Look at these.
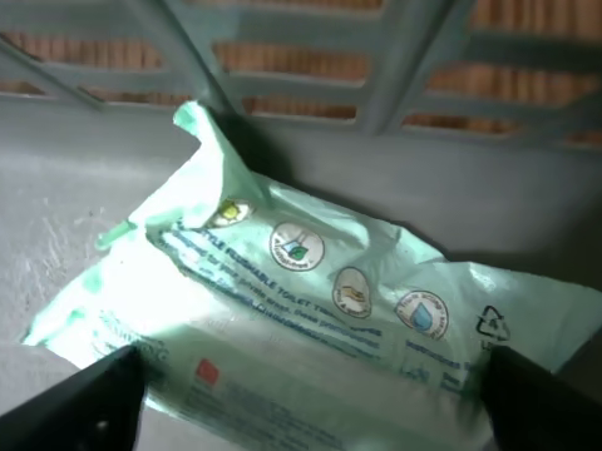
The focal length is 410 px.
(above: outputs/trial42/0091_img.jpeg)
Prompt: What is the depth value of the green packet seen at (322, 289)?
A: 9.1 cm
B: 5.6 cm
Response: A

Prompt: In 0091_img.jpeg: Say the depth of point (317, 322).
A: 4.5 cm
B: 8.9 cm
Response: B

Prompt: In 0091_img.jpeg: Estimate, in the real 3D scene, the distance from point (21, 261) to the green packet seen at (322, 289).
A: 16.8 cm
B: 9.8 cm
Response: B

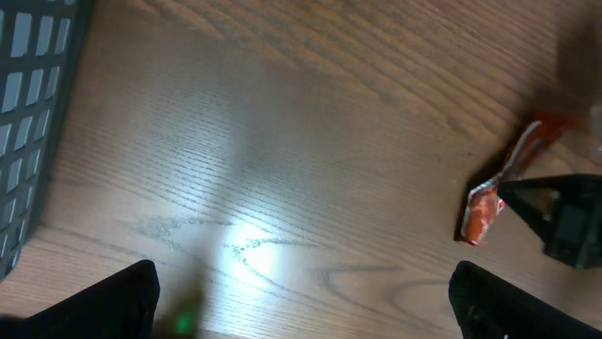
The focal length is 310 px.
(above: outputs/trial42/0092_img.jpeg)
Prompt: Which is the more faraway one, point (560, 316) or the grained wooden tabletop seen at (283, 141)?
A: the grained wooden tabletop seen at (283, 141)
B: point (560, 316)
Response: A

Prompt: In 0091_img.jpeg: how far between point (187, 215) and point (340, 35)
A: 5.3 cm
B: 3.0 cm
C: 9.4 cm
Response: A

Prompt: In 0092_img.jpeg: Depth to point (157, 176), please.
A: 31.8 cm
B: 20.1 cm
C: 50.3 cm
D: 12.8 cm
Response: A

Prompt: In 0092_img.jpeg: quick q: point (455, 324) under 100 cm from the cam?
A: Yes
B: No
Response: A

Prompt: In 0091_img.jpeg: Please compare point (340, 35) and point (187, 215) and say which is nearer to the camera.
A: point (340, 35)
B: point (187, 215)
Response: A

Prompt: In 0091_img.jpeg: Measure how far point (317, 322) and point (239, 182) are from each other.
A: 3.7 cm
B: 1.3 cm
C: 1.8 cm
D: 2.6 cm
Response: A

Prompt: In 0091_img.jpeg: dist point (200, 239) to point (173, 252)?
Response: 0.6 cm

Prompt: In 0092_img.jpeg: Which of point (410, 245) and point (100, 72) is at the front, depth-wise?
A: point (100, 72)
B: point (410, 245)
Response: A

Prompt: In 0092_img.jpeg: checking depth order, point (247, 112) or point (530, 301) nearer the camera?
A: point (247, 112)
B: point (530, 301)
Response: B

